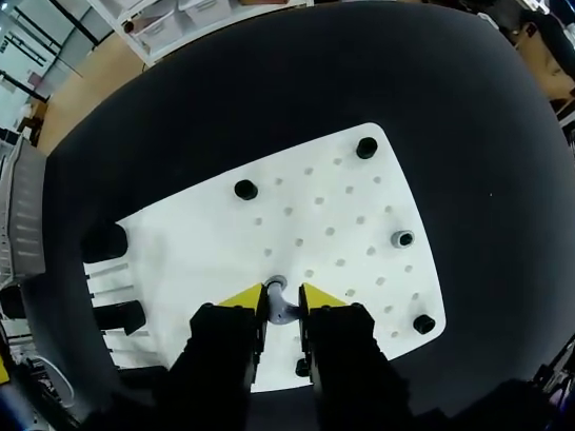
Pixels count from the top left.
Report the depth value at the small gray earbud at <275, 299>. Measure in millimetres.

102 mm.

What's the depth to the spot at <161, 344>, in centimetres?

Close to 13.5 cm.

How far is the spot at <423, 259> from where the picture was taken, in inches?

I'd estimate 4.8 in.

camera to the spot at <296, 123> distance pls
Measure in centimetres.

Maybe 14.9 cm.

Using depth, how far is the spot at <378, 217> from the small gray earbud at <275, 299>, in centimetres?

Straight line: 7.8 cm.

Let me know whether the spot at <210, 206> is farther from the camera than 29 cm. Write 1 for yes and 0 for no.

0

